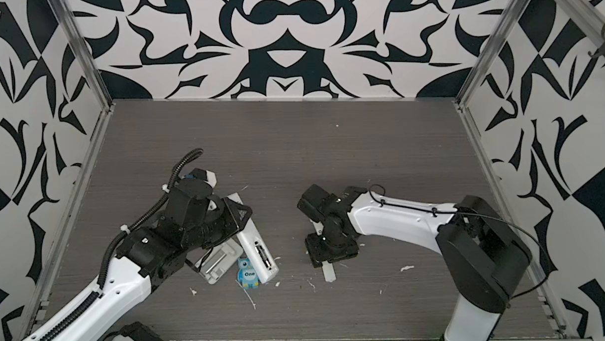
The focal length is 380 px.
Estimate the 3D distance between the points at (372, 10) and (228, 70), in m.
0.460
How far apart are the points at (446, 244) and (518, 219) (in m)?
0.690
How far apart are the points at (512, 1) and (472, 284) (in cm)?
83.6
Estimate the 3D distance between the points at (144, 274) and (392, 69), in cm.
96.7
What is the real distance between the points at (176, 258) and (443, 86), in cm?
104.5
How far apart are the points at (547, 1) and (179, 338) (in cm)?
110.7
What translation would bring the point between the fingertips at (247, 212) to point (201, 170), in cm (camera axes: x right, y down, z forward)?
-8.7, -9.0, -4.0
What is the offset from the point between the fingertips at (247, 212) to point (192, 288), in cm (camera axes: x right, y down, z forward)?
-12.8, 18.5, 6.9
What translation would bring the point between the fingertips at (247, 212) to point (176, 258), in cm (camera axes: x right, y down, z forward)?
-9.4, 2.7, -21.7
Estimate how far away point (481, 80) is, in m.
1.173
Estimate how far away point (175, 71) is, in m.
1.193
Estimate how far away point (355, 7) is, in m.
1.031
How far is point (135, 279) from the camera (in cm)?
51.0
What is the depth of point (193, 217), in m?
0.598
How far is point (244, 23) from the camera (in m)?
1.062
